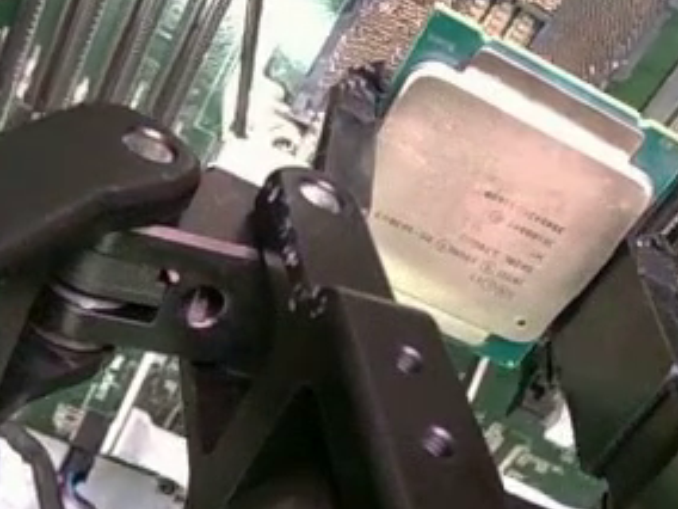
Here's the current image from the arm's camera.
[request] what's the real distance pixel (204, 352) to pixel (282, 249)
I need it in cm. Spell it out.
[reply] two centimetres
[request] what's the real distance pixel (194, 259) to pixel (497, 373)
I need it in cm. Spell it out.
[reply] twelve centimetres
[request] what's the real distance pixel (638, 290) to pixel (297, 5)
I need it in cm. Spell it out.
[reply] eight centimetres
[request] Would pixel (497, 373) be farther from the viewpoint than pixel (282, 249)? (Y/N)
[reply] Y
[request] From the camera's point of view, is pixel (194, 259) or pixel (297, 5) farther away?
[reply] pixel (297, 5)
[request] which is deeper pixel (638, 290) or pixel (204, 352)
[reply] pixel (638, 290)
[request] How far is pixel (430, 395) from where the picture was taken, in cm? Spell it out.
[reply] eight centimetres
